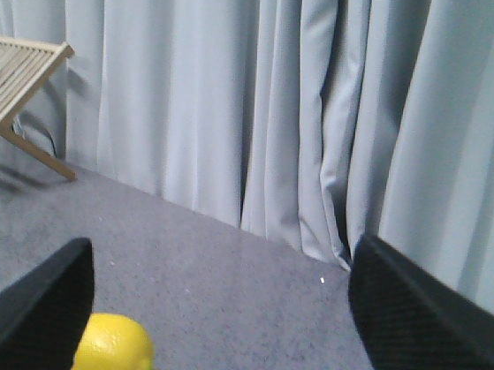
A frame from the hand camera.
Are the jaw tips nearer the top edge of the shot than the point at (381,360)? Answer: yes
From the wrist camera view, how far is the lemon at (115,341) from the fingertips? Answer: approx. 298mm
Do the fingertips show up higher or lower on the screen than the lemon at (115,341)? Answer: higher
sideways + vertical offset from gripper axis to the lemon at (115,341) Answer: left: 94mm; down: 210mm
